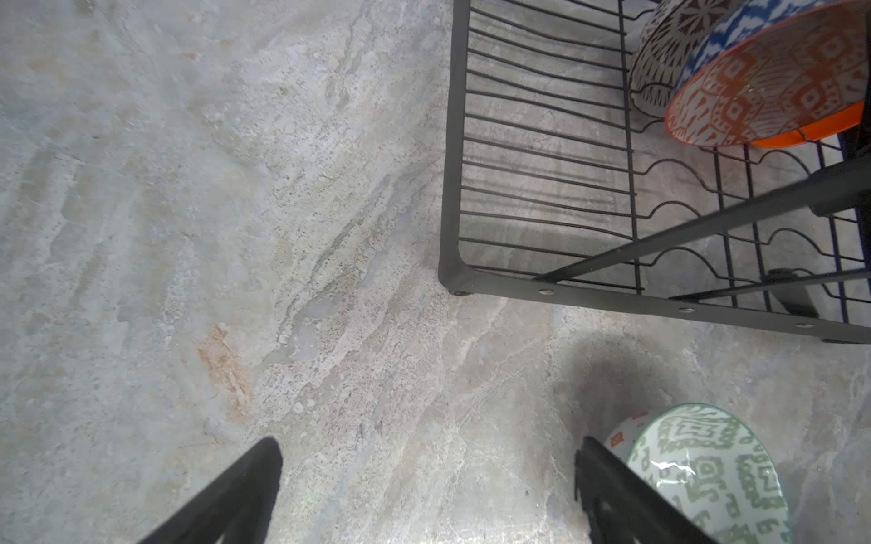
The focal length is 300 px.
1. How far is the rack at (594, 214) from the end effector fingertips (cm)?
23.2 cm
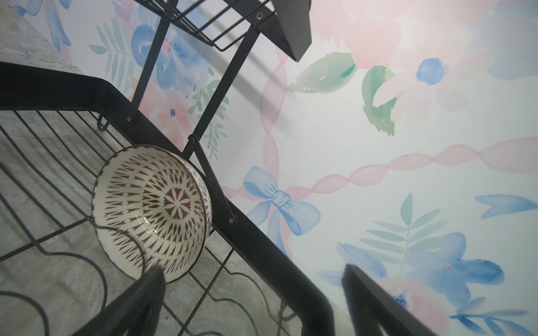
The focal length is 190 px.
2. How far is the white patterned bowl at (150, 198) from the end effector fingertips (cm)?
15.3 cm
